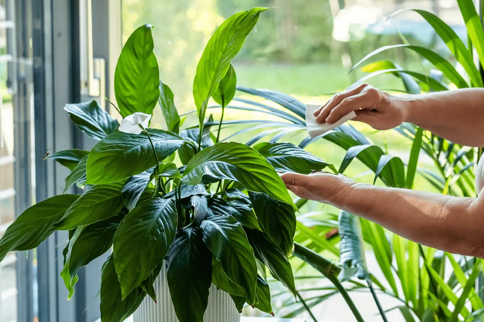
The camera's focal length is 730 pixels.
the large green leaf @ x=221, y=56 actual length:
20.1 cm
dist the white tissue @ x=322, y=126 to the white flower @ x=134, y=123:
34.0 cm
